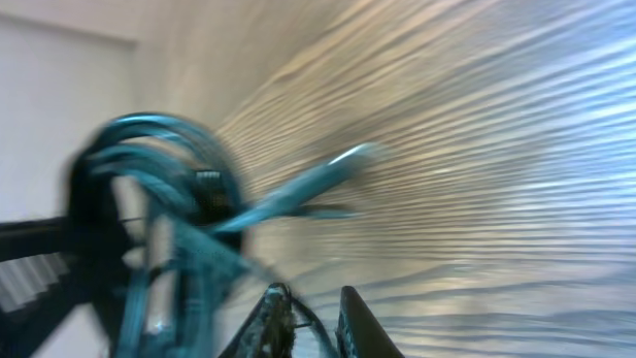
1. What's the length of the vector from point (x=543, y=157) to point (x=465, y=347)? (Unit: m) Round it.
Best guess: 0.10 meters.
2. the depth at point (x=353, y=325)? (Unit: m) Round it.
Roughly 0.07 meters.
3. How far is point (x=532, y=45) from me, looking through this camera? (Unit: m) Round it.
The camera is 0.13 meters from point (x=532, y=45).
4. please estimate depth for point (x=387, y=150)
(Unit: m) Round it.
It's about 0.20 meters away.
5. Find the distance between point (x=228, y=97) and the camera. (Unit: m) Round it.
Approximately 0.38 meters.
6. Which of point (x=465, y=347) and point (x=389, y=331) is at the front, depth-wise?
It looks like point (x=465, y=347) is nearer.
7. Looking at this photo, what's the depth of point (x=543, y=157)? (Unit: m) Round it.
Point (x=543, y=157) sits about 0.13 meters away.
8. Could you tell me how far apart point (x=389, y=331) and point (x=353, y=325) really are? (Unit: m) Round it.
The distance is about 0.15 meters.
